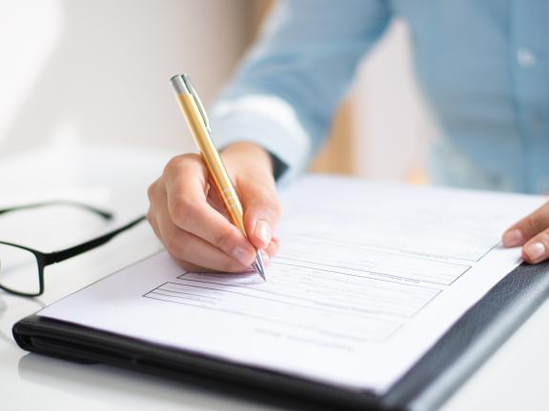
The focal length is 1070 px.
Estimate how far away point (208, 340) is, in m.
0.550
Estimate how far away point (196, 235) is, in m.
0.637
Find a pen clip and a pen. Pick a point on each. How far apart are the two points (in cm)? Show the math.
Pen clip: pixel (197, 102), depth ≈ 64.3 cm
Pen: pixel (211, 155), depth ≈ 64.7 cm
Gap across the image ≈ 3.3 cm
Depth gap = 64.7 - 64.3 = 0.4 cm
Total distance = √(gap across the image² + depth gap²) = √(3.3² + 0.4²) = 3.3 cm
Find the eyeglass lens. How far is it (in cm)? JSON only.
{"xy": [11, 267], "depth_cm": 72.0}
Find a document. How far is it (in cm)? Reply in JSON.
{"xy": [323, 284], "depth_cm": 60.8}
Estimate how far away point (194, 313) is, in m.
0.582
